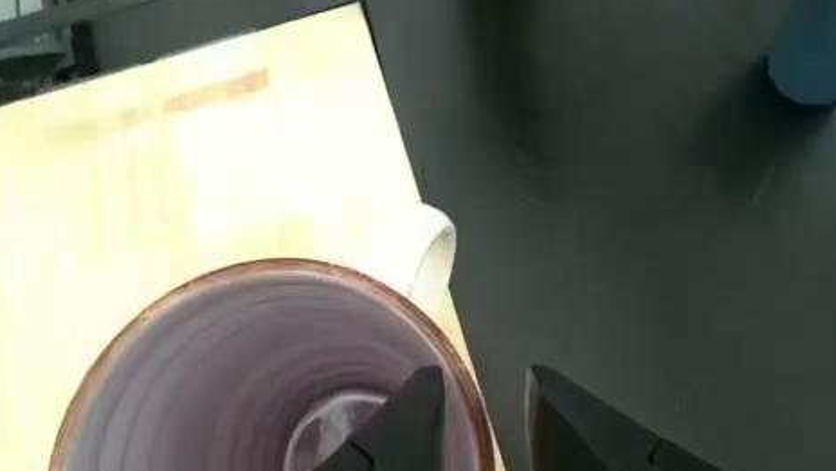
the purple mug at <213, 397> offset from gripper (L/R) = left 6 cm
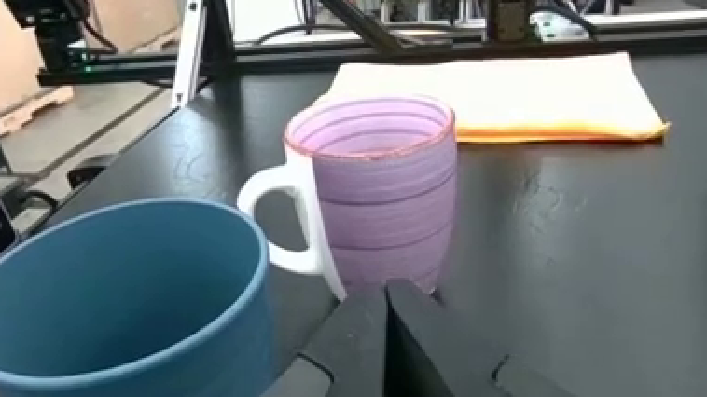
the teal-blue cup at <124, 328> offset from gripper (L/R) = left 8 cm
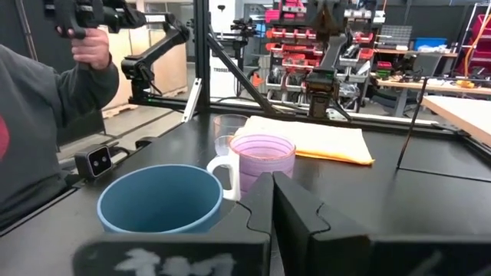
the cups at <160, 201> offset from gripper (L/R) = left 9 cm
